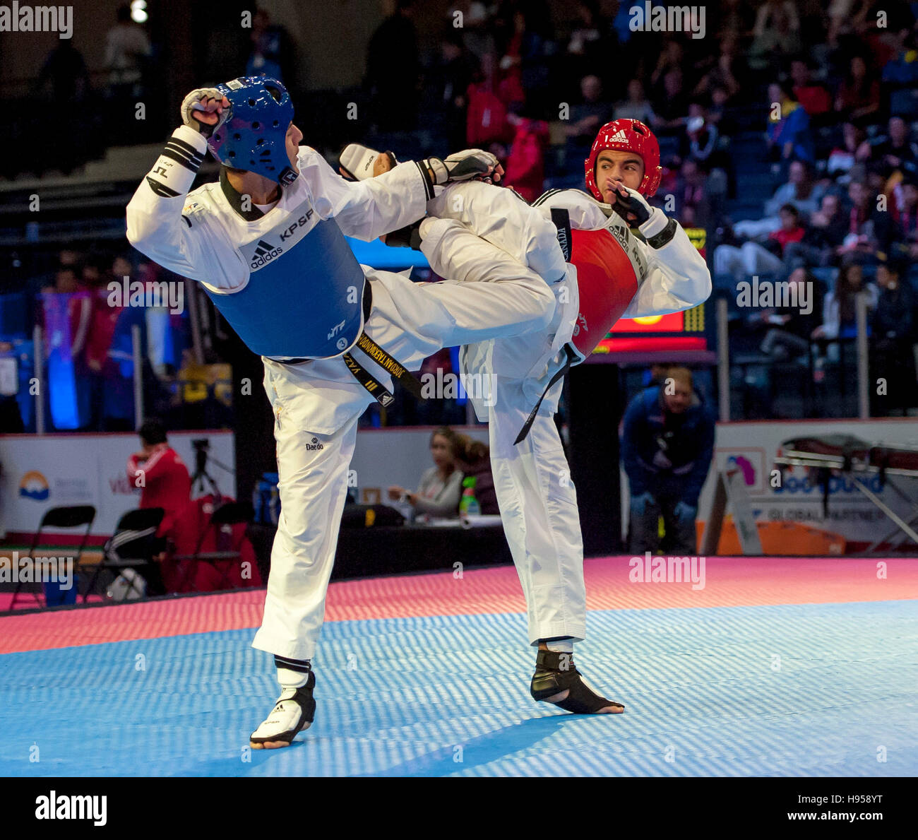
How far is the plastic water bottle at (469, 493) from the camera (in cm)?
684.0
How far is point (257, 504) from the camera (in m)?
6.785
